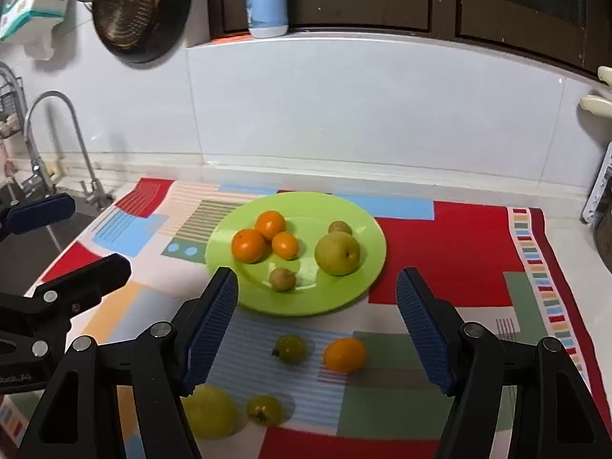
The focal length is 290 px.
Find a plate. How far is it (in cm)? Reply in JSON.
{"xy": [360, 283], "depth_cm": 29.5}
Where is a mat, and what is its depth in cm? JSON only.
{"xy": [445, 245], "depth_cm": 35.7}
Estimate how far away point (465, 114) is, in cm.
37.0
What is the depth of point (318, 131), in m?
0.429
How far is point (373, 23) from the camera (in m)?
0.387
